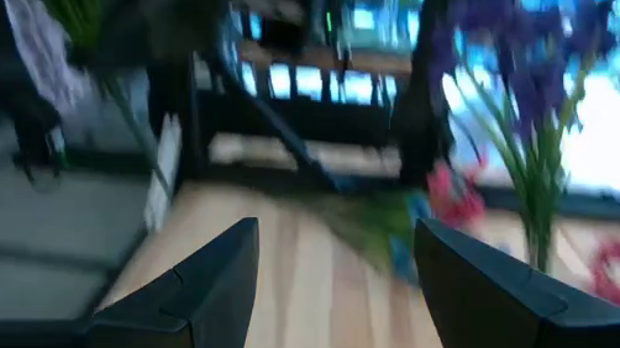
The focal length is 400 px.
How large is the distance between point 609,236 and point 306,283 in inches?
18.39

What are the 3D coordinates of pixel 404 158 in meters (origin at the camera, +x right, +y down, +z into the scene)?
(0.144, -0.024, 0.616)

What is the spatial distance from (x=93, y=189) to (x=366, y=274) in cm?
43.5

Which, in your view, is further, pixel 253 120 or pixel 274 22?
pixel 253 120

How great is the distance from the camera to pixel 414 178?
2.018ft

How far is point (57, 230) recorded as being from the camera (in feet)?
1.71

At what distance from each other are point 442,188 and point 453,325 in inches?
20.73

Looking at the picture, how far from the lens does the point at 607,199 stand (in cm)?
66.1

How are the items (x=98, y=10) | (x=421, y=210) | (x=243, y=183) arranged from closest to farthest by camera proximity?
1. (x=98, y=10)
2. (x=421, y=210)
3. (x=243, y=183)

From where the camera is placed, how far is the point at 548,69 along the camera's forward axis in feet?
0.79

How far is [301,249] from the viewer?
519 millimetres

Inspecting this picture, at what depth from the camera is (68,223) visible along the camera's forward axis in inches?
21.11

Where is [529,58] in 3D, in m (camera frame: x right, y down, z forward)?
(0.136, -0.072, 0.248)

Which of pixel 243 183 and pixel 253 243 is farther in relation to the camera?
pixel 243 183

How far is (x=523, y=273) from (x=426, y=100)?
51.2 cm

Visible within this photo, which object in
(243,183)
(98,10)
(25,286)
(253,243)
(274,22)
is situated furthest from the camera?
(243,183)

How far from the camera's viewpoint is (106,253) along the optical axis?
487 mm

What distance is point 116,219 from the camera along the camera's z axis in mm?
551

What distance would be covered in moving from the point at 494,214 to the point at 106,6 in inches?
23.75

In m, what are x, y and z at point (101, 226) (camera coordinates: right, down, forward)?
(-0.278, 0.070, 0.535)

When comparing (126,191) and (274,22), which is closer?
(274,22)

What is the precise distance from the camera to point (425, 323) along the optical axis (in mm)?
422

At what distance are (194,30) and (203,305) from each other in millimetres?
200
